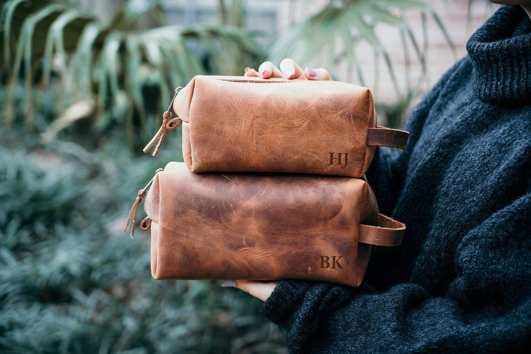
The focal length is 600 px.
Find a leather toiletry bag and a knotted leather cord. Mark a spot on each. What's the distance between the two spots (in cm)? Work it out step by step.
Leather toiletry bag: pixel (264, 226), depth ≈ 61.6 cm
Knotted leather cord: pixel (165, 127), depth ≈ 66.2 cm
Gap across the image ≈ 15.3 cm
Depth gap = 66.2 − 61.6 = 4.6 cm
Total distance = √(gap across the image² + depth gap²) = √(15.3² + 4.6²) = 16.0 cm
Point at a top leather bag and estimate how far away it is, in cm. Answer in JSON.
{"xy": [278, 126], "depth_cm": 60.0}
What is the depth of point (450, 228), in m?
0.629
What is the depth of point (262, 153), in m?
0.603
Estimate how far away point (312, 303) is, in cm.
61.2
